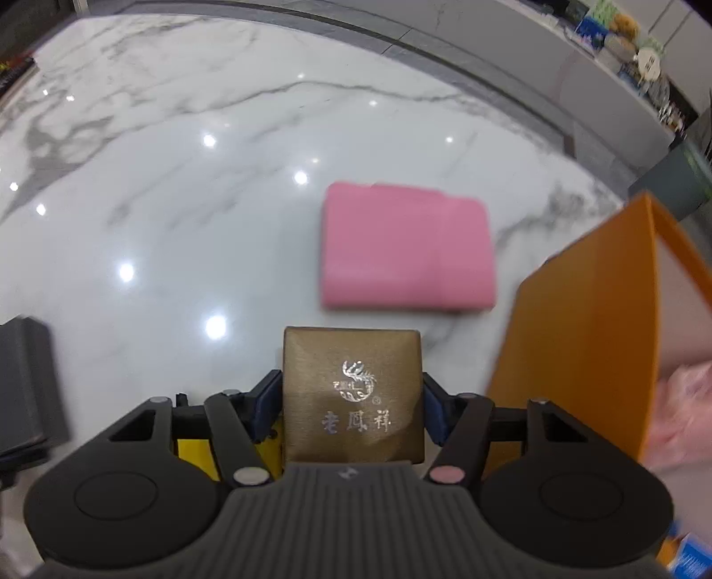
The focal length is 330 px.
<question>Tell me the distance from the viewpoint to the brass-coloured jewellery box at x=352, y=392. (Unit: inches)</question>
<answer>4 in</answer>
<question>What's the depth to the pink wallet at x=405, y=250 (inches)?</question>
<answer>7 in</answer>
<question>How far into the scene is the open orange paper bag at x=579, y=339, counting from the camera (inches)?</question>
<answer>5 in</answer>
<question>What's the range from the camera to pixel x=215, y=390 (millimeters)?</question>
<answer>160 mm</answer>
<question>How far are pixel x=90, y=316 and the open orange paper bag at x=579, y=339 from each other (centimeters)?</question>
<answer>26 cm</answer>
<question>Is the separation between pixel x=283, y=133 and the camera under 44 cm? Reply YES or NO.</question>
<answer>YES</answer>
